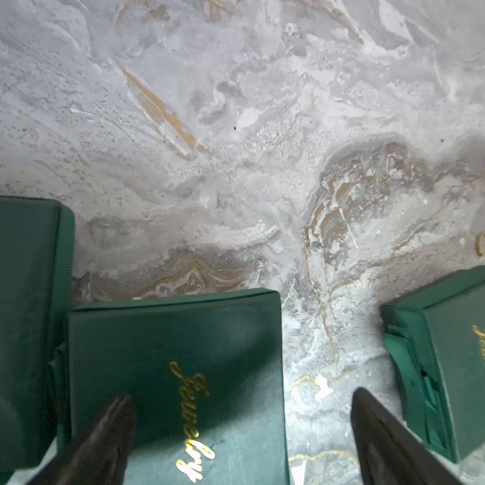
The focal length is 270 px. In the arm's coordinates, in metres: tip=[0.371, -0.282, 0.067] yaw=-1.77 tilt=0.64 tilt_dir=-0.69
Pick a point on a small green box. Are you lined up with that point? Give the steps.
Small green box: at (457, 336)
Going straight down, the gripper lands at: (230, 386)
Offset right in the picture ≈ 0.132 m
Offset up in the picture ≈ 0.009 m
Picture right, in the arm's axes = (cos(yaw), sin(yaw)) = (cos(-1.77), sin(-1.77)) = (-0.198, -0.980)
Picture up, in the arm's axes = (-sin(yaw), cos(yaw)) = (0.980, -0.198)
Move = offset right × picture right + offset up × picture up = 0.132 × (-0.198, -0.980) + 0.009 × (0.980, -0.198) = (-0.017, -0.131) m
Target = tip + move = (0.371, -0.282) + (-0.017, -0.131) = (0.354, -0.413) m
Length of the move = √((-0.017)² + (-0.131)²) = 0.132 m
Lined up (within 0.02 m)? 0.132 ≥ 0.02, so no
